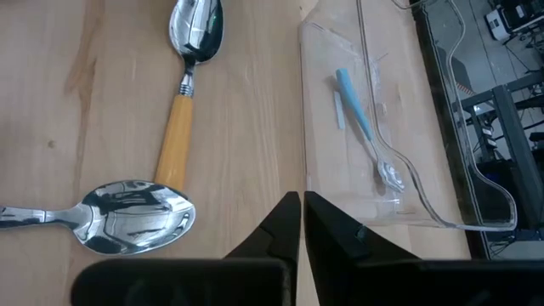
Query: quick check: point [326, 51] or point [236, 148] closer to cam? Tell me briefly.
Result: point [236, 148]
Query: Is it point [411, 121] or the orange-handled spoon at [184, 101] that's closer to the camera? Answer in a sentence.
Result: The orange-handled spoon at [184, 101] is closer to the camera.
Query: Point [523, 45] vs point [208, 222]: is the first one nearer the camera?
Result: no
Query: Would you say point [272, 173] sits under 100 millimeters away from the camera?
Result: no
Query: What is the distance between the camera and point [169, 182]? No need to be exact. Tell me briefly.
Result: 173 millimeters from the camera.
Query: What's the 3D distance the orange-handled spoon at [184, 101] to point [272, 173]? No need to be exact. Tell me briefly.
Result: 90 millimeters or so.
